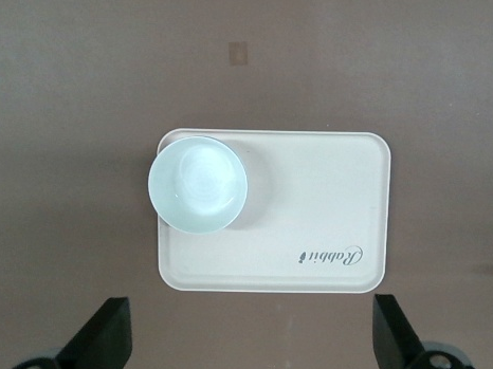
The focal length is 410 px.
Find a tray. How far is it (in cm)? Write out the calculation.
Position in the image: (308, 233)
Edges: (271, 291), (274, 131)
Size in the image = sqrt((274 - 271)^2 + (291 - 131)^2) = 160 px
Physical size ≈ 22.0 cm
Distance = focal length * physical size / size in the image = 410 * 22.0 / 160 = 56.4 cm
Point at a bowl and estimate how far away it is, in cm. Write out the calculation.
Position in the image: (197, 174)
Edges: (148, 185), (247, 185)
Size in the image = 247 - 148 = 99 px
Physical size ≈ 11.8 cm
Distance = focal length * physical size / size in the image = 410 * 11.8 / 99 = 48.9 cm
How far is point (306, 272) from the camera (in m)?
0.561
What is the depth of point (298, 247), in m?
0.558
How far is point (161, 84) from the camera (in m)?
0.535
